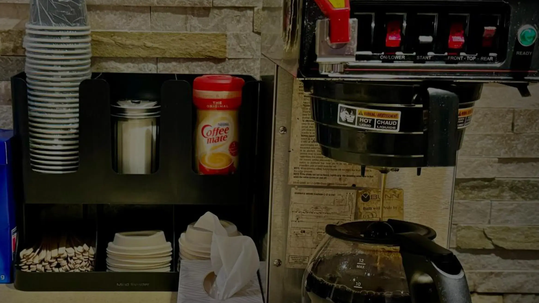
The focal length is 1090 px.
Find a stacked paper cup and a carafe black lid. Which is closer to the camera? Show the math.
Stacked paper cup: pixel (56, 62), depth ≈ 131.0 cm
Carafe black lid: pixel (376, 230), depth ≈ 106.6 cm
Compare the depths: 106.6 < 131.0
Closer to the camera: carafe black lid
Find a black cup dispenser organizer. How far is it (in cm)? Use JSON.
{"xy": [131, 191], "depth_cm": 134.0}
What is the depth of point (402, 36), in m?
0.968
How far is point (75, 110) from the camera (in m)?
1.321
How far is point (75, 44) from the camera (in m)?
1.320
